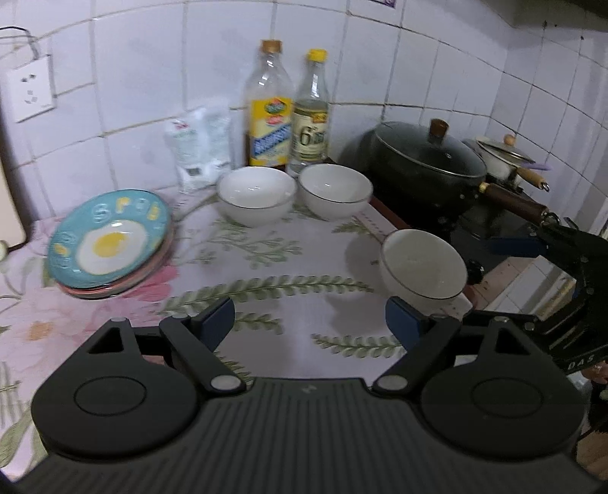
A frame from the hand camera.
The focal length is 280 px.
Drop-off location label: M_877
I'm checking: the small pot at pixel (x=502, y=160) further than 50 centimetres from the camera?
Yes
I want to know how far the white bag at pixel (x=201, y=148) is from the camera. [cm] No need to be exact. Write numbers in words.
Forty-four centimetres
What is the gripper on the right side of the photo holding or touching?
It appears to be gripping or touching a white bowl.
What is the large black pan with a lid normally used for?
It is normally used for cooking food on a stove.
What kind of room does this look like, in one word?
Kitchen
The lidded black wok at pixel (x=426, y=160) — depth (cm)? No need to be exact. Write numbers in words.
Forty-five centimetres
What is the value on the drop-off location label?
M_877
